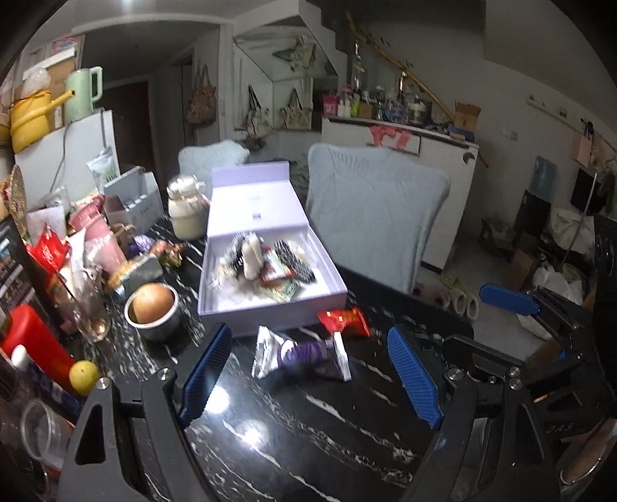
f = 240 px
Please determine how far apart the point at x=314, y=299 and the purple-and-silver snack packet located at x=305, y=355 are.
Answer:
around 3.6 in
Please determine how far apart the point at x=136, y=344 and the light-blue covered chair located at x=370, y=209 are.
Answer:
around 26.1 in
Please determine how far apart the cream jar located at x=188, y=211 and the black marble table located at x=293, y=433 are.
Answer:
around 20.0 in
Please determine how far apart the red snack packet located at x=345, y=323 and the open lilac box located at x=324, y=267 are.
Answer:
around 5.3 in
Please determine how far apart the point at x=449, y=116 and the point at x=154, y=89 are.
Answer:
around 152.5 in
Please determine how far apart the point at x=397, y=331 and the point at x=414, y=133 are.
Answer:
around 63.1 in
